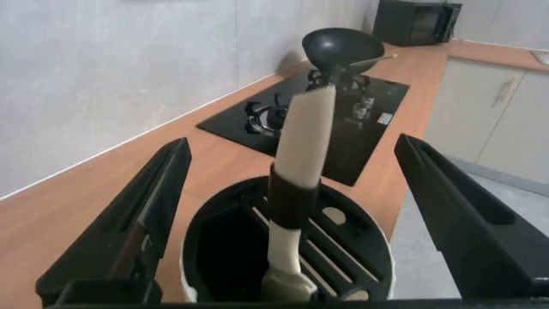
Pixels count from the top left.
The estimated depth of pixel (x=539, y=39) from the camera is 55.3 in.
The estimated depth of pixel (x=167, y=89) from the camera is 26.2 in.
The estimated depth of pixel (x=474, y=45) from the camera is 58.9 in.
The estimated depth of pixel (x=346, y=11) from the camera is 52.6 in.
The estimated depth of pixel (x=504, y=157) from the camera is 58.2 in.
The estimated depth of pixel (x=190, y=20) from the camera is 25.4 in.
